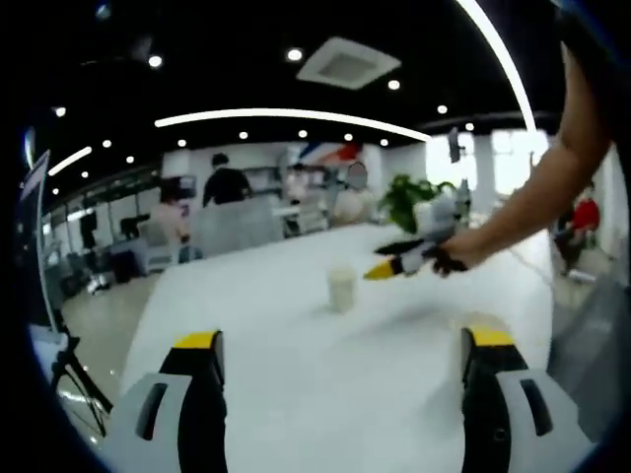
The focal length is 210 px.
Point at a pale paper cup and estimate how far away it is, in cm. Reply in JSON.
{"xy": [341, 289], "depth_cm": 42.0}
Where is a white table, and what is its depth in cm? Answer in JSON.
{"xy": [296, 374], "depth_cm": 27.2}
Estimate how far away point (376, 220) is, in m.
1.397
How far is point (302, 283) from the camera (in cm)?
60.7
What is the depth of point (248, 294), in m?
0.551
